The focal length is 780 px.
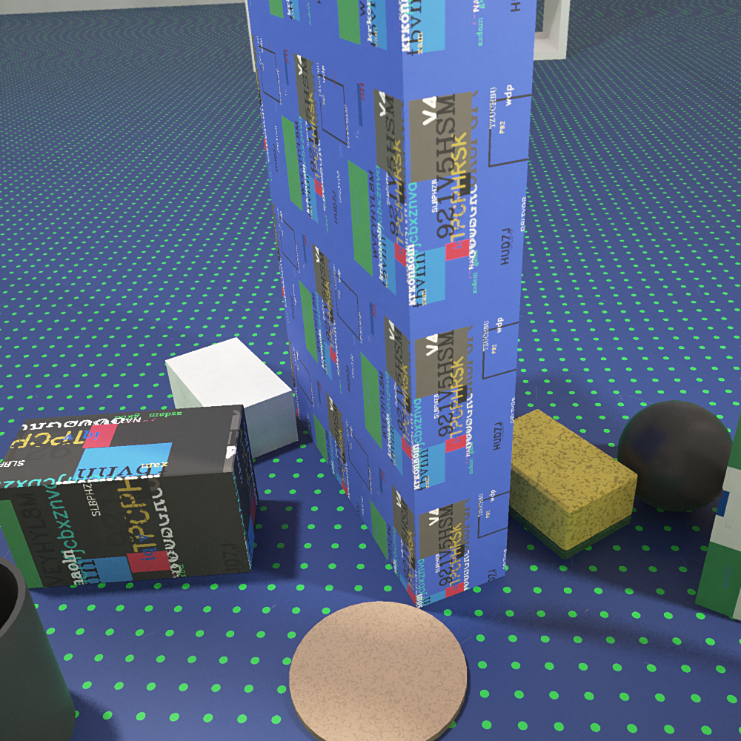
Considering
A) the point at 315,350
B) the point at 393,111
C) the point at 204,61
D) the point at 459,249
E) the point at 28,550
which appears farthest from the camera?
the point at 204,61

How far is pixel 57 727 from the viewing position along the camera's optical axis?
0.35m

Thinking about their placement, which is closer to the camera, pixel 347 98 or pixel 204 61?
pixel 347 98

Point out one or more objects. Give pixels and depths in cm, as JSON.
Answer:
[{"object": "ball", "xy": [676, 454], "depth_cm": 44.0}, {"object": "sponge", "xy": [566, 486], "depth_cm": 44.5}]

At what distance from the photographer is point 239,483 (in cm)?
43.4

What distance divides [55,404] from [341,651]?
0.34 metres

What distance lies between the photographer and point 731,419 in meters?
0.56

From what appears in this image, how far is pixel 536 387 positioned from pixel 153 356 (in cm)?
32.5

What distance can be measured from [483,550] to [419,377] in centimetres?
12.6

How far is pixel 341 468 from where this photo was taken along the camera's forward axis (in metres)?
0.50

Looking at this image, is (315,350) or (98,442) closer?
(98,442)

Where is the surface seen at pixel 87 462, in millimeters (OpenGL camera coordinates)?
(-155, -50, -426)

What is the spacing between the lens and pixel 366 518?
475 millimetres

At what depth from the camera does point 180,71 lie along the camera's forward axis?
1.82 m

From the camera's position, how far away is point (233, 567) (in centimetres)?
44.9

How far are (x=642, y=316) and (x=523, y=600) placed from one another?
0.36m

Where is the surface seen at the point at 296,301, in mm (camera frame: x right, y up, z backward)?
(-48, 45, -504)

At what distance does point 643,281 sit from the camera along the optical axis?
753mm
